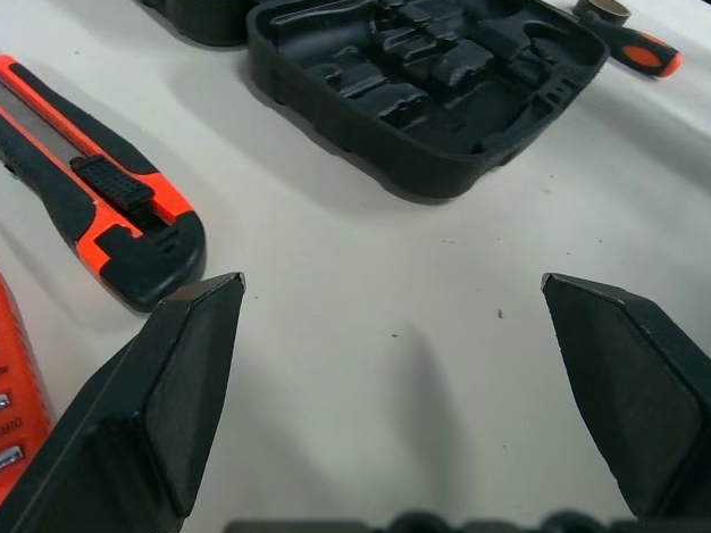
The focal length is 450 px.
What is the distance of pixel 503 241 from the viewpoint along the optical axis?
0.644 ft

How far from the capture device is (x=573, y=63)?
29.1 centimetres

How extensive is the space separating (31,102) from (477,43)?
236 mm

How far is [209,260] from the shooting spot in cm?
14.9

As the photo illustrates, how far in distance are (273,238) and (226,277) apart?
0.071 m

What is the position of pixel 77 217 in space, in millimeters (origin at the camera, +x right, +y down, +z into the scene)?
(-87, -15, 140)

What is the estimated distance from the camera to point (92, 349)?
0.404ft

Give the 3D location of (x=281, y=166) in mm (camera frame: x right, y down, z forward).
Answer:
(-31, -42, 187)

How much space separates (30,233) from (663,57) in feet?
1.476

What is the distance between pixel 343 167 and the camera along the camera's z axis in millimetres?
198

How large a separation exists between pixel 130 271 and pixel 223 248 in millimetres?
31

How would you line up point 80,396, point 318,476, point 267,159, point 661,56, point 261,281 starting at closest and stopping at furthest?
point 80,396, point 318,476, point 261,281, point 267,159, point 661,56

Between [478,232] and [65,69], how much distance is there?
18.8cm

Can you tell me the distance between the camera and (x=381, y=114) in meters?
0.202

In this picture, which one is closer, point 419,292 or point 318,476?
point 318,476

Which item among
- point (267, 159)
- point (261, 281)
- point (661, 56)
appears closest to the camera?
point (261, 281)

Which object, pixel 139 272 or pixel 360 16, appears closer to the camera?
pixel 139 272

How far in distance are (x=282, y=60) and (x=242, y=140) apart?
39mm

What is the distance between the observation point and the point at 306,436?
125 mm

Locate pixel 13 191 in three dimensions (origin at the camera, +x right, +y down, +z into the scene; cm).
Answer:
(-11.5, -2.5, 14.9)

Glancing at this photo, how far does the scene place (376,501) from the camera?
0.120 metres

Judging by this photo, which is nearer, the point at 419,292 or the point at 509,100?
the point at 419,292

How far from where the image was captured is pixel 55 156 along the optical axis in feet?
0.508
